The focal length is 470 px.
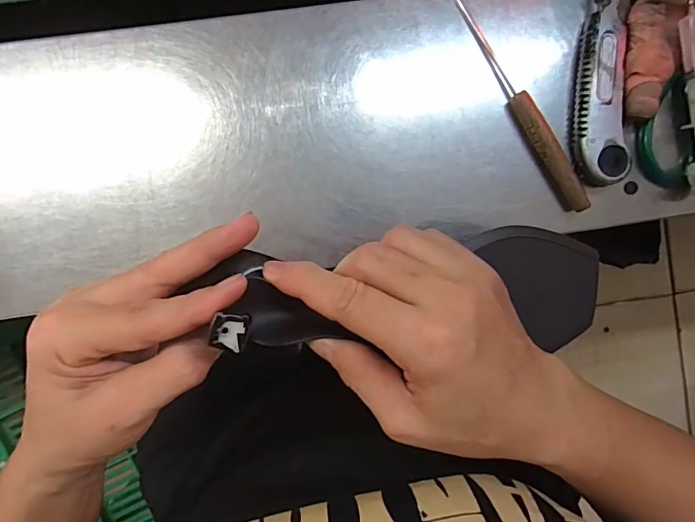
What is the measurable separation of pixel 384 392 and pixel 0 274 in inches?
12.23

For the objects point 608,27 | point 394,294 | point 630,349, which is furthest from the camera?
point 630,349

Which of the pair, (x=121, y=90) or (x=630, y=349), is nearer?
(x=121, y=90)

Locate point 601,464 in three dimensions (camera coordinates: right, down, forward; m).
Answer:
(0.123, 0.098, 0.223)

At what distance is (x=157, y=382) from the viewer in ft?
0.708

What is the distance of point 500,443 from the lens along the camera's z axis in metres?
0.206

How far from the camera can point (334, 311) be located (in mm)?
205

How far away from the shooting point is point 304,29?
353mm

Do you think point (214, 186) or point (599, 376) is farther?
point (599, 376)

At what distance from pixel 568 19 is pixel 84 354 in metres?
0.397

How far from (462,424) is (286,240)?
20.4 cm

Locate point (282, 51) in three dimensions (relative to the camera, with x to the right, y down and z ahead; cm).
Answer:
(-4.9, -15.8, 35.4)

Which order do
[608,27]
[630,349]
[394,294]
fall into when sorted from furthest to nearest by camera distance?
[630,349] > [608,27] > [394,294]

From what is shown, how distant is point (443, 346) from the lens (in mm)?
185

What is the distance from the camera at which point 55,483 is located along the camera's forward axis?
0.786ft

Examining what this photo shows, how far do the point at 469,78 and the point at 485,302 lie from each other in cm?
22.3

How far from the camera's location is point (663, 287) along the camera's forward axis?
1.215 metres

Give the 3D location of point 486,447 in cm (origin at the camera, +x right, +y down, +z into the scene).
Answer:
(6.1, 8.2, 20.6)

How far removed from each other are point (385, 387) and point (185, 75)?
275 mm

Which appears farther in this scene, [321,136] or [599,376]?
[599,376]

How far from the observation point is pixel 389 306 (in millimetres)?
198

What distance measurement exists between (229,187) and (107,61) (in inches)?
4.98

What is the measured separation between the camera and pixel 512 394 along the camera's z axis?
20.4 centimetres
